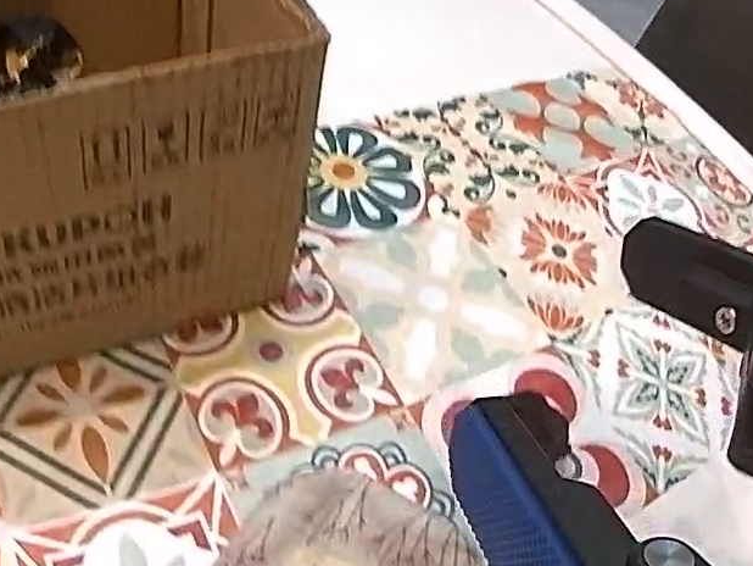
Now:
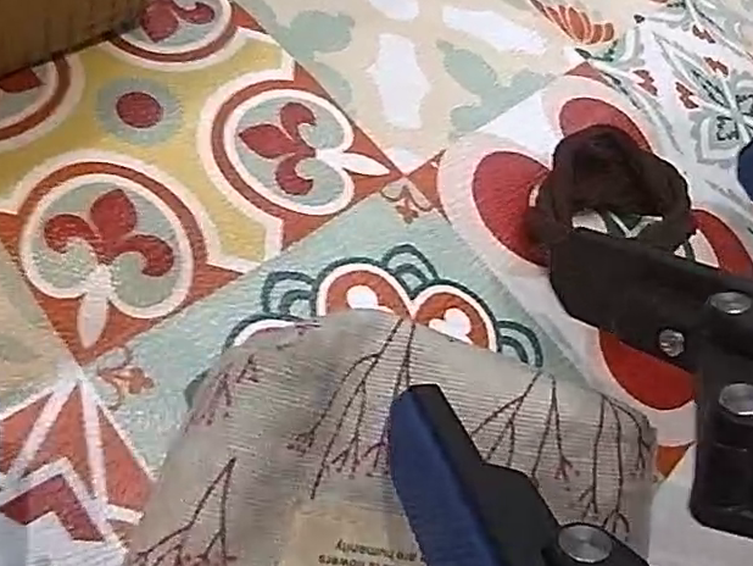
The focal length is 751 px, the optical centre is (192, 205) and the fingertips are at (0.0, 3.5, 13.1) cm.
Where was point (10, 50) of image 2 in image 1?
[209, 309]
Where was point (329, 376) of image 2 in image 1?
[325, 493]
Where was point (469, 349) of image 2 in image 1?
[402, 500]
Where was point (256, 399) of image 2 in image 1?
[290, 496]
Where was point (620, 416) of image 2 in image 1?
[461, 539]
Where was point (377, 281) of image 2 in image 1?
[372, 458]
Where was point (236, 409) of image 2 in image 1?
[280, 499]
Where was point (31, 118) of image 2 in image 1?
[214, 347]
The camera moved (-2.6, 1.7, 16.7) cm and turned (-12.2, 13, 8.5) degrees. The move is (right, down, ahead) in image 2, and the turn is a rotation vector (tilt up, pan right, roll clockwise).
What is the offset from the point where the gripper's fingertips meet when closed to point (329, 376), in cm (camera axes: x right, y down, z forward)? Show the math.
Same point in image 1: (325, 493)
Lens distortion: too large to triangulate
Depth ≈ 12.4 cm
Right of the camera = (x − centre x) × depth / focal length = (329 − 192) × 12.4 / 751 = 2.3 cm
Down from the camera = (y − centre y) × depth / focal length = (376 − 205) × 12.4 / 751 = 2.8 cm
From the fingertips = (right, down, depth) − fingertips = (2.3, 2.8, 12.4) − (0.0, 3.5, 13.1) = (2.3, -0.7, -0.7) cm
If I closed now, would that point be between the fingertips? maybe
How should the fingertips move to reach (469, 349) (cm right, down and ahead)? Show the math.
Same point in image 1: (402, 500)
Lens distortion: significant, but it mostly cancels in the depth
Corrected for the turn = (402, 500) rotated by (12.2, -13, -8.5) degrees = (246, 301)
Parallax in x = 246 − 469 = -223 px
Pixels from centre = 246 − 192 = 54 px
Depth = (focal length × move right − pixels from centre × move ahead) / parallax = (751 × (-2.6) − 54 × 16.7) / (-223) = (-1952.6 − 901.8) / (-223) = -2854.4 / (-223) = 12.8 cm
Right of the camera ≈ 5.0 cm
Down from the camera ≈ 2.6 cm
From the fingertips = (right, down, depth) − fingertips = (5.0, 2.6, 12.8) − (0.0, 3.5, 13.1) = (5.0, -0.9, -0.3) cm
If I closed now, would that point be between the fingertips? no
